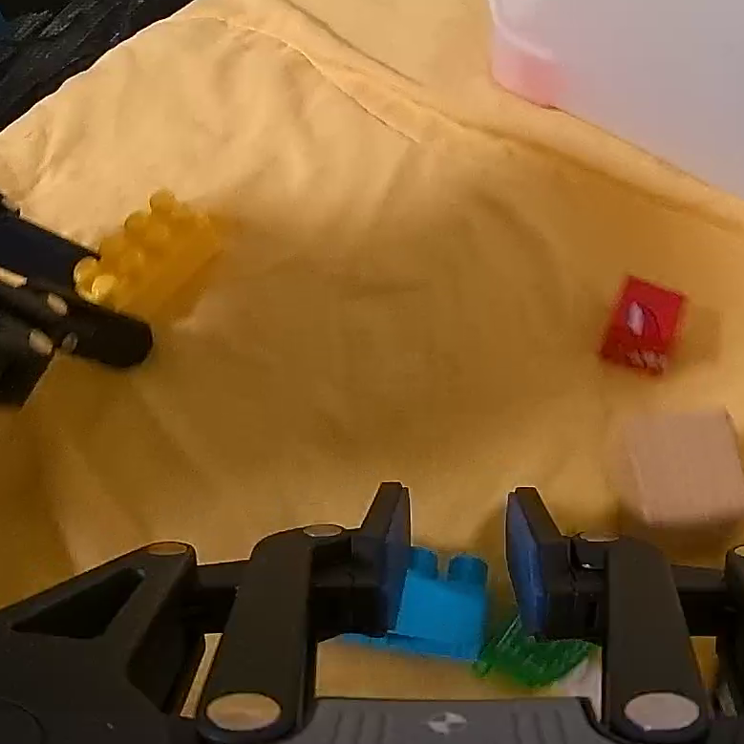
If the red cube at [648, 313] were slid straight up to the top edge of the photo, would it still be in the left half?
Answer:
no
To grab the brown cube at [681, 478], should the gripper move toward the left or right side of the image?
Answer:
right
